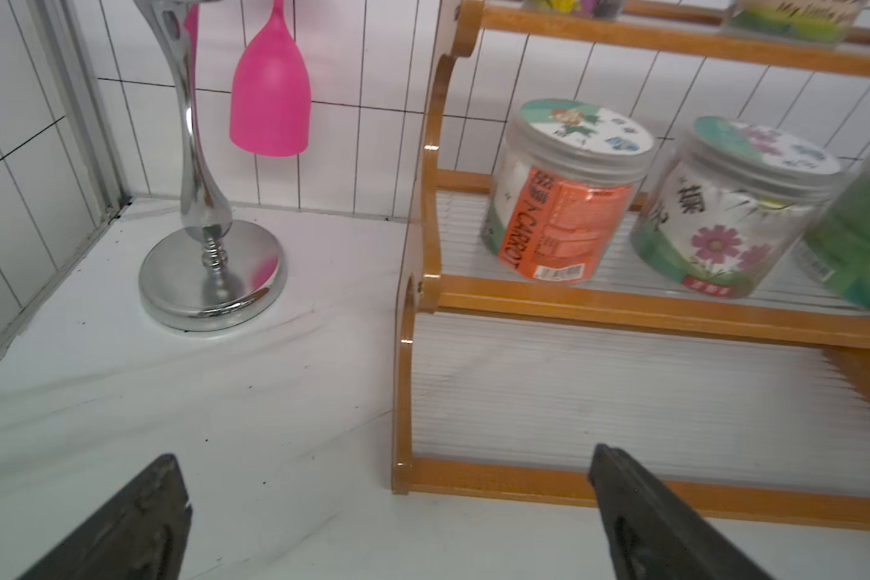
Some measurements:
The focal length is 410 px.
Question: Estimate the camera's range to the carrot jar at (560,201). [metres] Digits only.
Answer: 0.229

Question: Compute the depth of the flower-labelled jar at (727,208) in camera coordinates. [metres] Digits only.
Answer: 0.233

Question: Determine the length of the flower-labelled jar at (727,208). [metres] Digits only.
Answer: 0.108

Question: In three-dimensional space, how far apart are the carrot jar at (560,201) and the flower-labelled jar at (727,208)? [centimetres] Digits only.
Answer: 9.6

